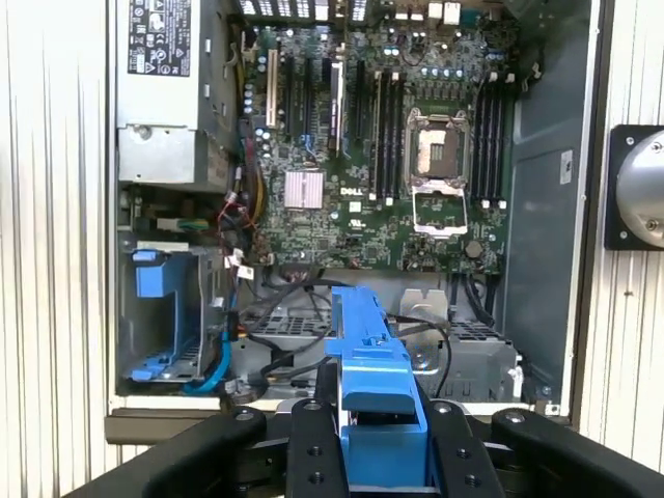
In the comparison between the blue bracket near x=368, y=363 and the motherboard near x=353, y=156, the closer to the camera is the blue bracket.
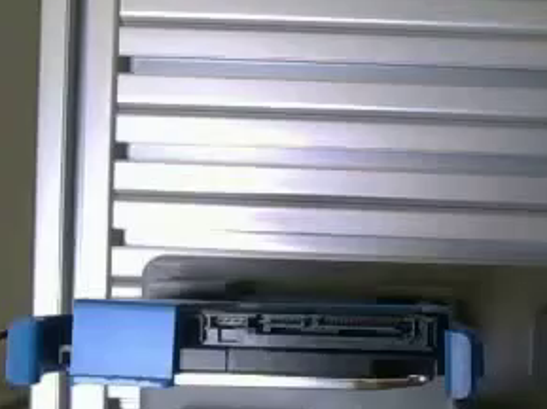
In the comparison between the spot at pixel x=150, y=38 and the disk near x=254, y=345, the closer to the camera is the disk near x=254, y=345.
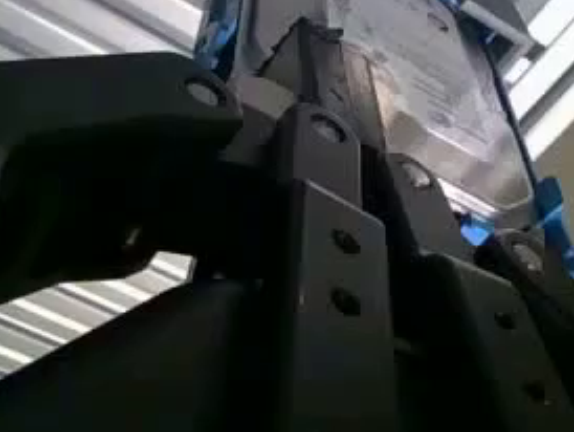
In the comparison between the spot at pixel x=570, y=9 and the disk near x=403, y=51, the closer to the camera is the disk near x=403, y=51.
